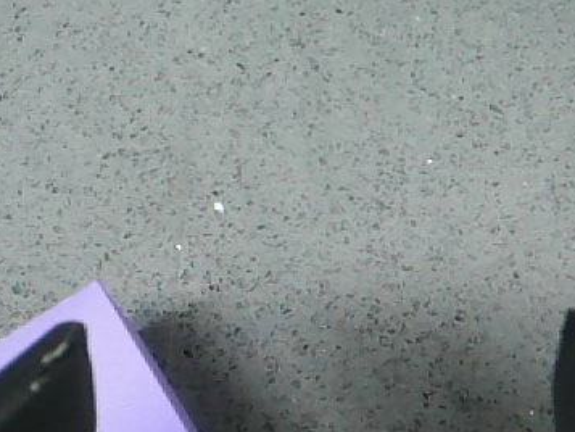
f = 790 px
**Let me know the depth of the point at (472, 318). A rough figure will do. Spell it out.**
Twenty-nine centimetres

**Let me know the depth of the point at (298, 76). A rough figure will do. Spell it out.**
Thirty-two centimetres

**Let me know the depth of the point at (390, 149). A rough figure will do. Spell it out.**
Thirty-one centimetres

